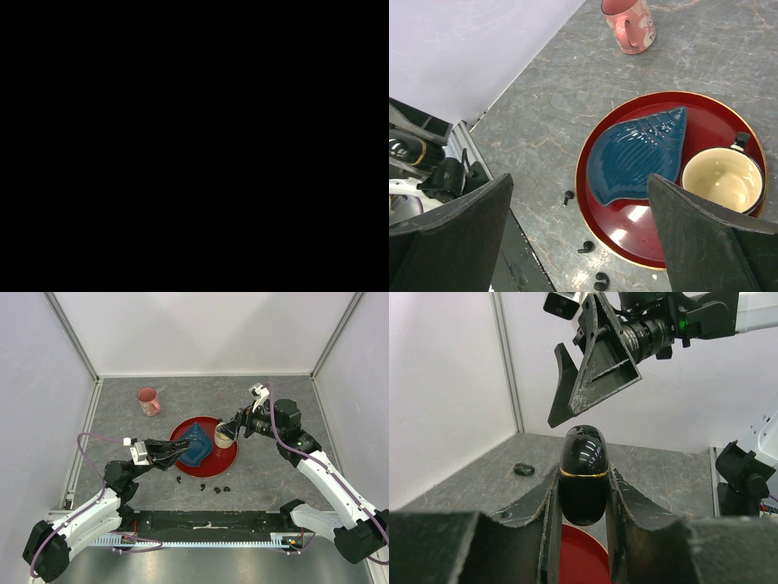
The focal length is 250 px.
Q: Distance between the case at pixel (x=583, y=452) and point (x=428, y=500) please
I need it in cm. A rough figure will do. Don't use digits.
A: sixty-seven centimetres
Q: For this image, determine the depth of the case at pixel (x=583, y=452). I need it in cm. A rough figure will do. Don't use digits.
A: eleven centimetres
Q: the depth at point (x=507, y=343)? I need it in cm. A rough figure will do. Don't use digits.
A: eighty-nine centimetres
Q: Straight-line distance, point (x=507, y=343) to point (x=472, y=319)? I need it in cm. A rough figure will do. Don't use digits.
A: fourteen centimetres
